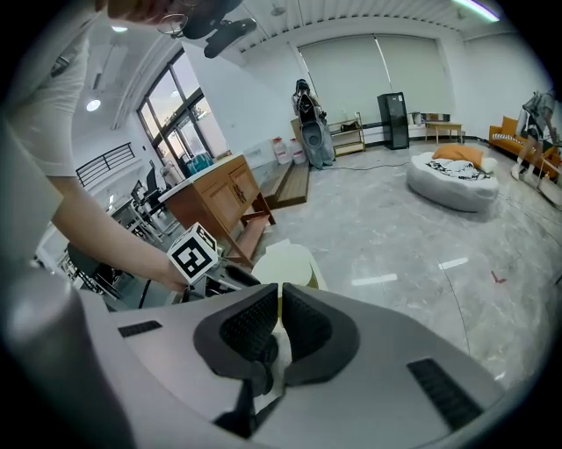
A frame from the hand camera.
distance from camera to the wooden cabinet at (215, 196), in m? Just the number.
0.70
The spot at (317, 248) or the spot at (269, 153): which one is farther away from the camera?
spot at (269, 153)
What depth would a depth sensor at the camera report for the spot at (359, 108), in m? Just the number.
2.08
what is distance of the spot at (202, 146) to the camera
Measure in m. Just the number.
3.54
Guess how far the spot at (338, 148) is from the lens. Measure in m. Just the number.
2.43
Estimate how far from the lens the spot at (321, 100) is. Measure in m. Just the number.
2.17
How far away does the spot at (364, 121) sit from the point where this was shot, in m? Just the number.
2.23
